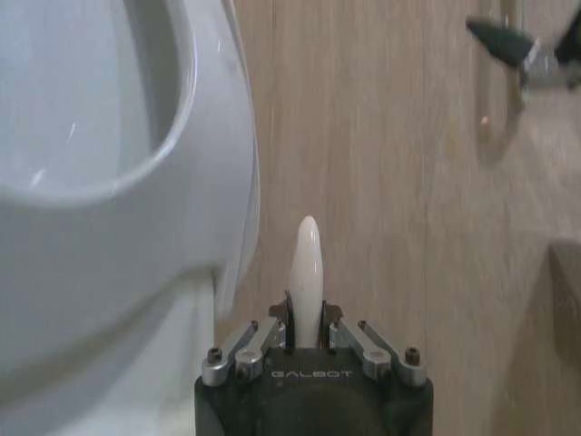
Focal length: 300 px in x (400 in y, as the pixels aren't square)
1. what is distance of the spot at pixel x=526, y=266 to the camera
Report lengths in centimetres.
It's 44.9 centimetres away.
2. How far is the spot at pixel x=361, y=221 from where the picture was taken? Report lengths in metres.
Approximately 0.550 metres.
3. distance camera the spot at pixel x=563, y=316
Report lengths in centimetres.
Maybe 42.9 centimetres.
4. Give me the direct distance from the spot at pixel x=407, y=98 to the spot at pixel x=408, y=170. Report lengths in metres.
approx 0.098 metres
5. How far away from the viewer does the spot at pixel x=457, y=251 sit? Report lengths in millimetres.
Estimated at 486 millimetres.
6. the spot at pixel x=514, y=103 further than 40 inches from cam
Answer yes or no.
no
